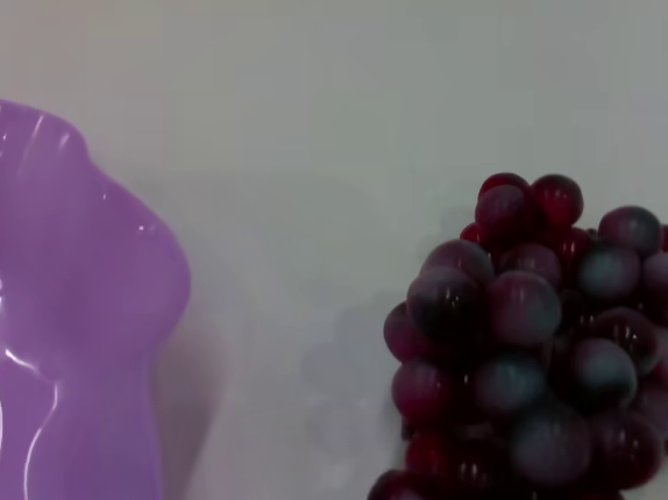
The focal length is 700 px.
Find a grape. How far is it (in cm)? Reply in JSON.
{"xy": [533, 337], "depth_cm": 17.7}
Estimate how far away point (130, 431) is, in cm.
18.7
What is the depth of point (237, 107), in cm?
31.7
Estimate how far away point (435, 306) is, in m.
0.183
